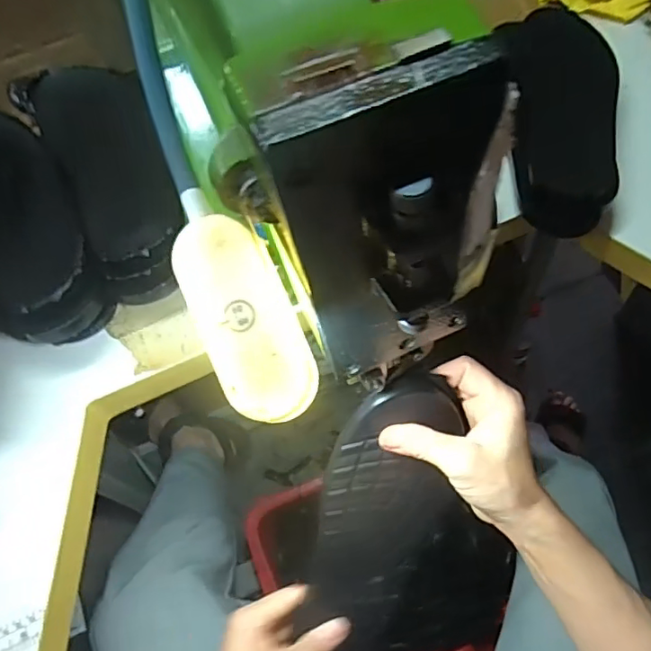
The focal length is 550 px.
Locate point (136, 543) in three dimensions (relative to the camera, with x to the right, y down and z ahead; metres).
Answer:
(-0.218, 0.264, 0.661)

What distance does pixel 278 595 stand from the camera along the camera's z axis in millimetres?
412

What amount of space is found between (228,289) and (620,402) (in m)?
1.213

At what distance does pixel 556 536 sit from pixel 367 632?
647mm

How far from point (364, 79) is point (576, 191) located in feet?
1.330

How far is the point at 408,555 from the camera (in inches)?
33.65

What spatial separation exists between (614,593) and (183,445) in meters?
0.686

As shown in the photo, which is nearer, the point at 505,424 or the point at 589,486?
the point at 505,424

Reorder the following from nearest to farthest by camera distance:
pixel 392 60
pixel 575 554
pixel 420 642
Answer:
1. pixel 392 60
2. pixel 575 554
3. pixel 420 642

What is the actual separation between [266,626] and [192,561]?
0.231 meters

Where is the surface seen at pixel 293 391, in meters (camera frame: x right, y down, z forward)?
(-0.010, 0.026, 0.205)

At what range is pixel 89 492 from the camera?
0.506 metres

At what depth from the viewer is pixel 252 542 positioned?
898 mm

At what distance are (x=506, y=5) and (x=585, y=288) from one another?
2.320 feet

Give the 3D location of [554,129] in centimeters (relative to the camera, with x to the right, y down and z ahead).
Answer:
(23.4, -19.2, 55.7)

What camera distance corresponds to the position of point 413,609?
2.746ft

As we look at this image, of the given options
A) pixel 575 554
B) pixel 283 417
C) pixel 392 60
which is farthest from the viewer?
pixel 575 554

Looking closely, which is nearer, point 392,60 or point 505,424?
point 392,60

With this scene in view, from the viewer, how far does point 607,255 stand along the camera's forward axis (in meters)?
0.546

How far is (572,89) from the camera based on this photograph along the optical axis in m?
0.571

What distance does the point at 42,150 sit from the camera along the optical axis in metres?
0.627

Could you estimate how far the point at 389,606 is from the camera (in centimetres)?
84.5

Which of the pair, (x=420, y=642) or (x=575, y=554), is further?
(x=420, y=642)
